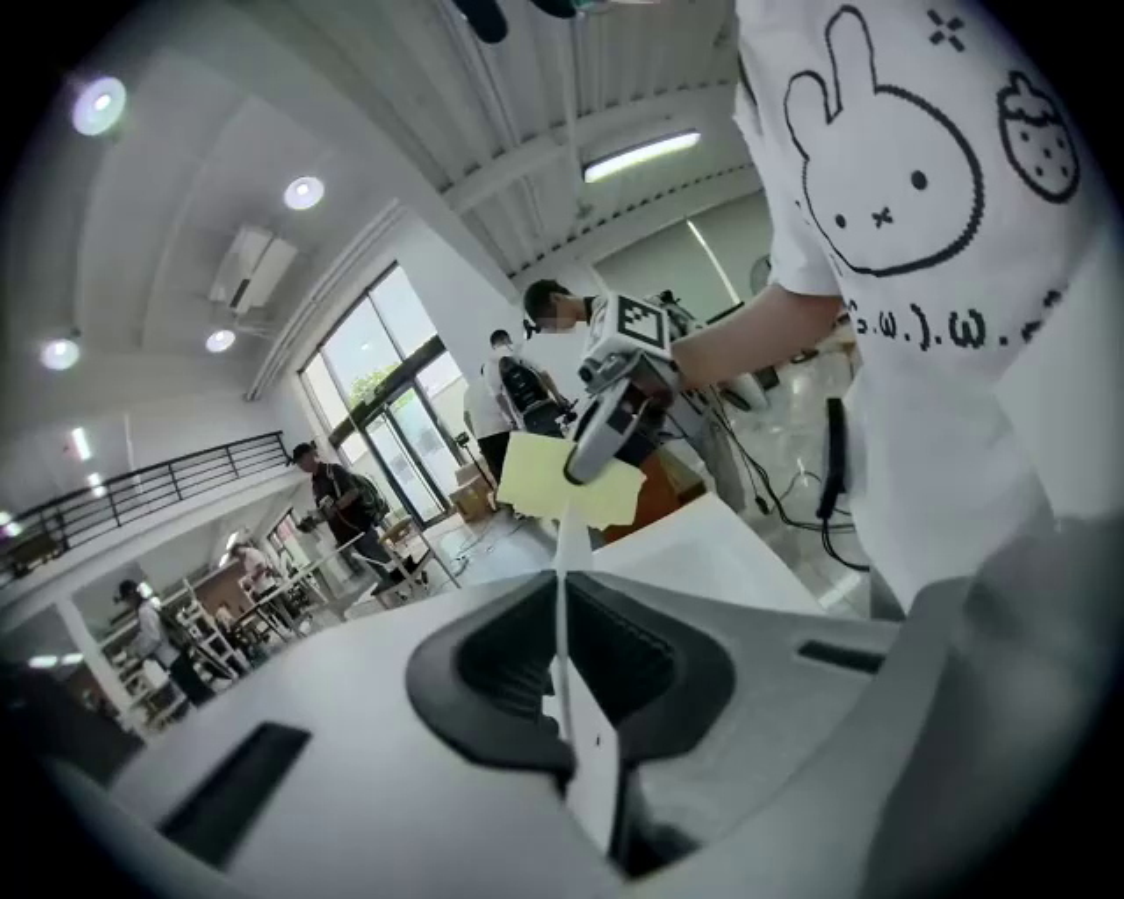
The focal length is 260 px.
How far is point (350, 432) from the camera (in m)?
4.403
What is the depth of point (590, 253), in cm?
324.0
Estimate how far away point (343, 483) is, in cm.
177.6
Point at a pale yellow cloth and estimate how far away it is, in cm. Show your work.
Position in the image: (533, 481)
Opposite edges: (505, 468), (637, 497)
Size in the image = sqrt((637 - 505)^2 + (497 - 468)^2) = 135 px
Actual size ≈ 12.9 cm
Depth = focal length * actual size / size in the image = 260 * 12.9 / 135 = 24.8 cm
